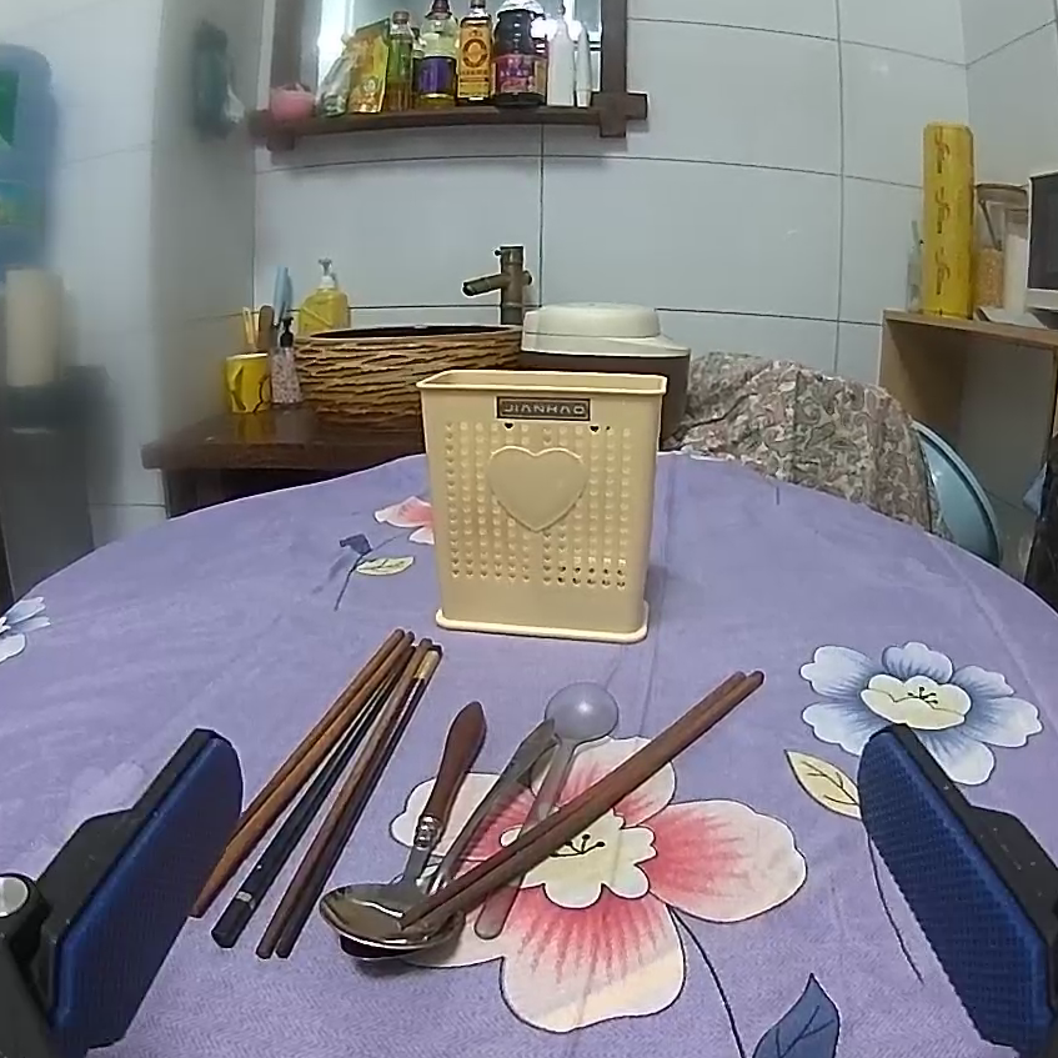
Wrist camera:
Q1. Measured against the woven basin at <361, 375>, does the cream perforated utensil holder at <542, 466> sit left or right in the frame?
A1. right

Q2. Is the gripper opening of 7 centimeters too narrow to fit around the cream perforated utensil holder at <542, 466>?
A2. yes

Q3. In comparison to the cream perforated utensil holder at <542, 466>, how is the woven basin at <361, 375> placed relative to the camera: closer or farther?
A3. farther

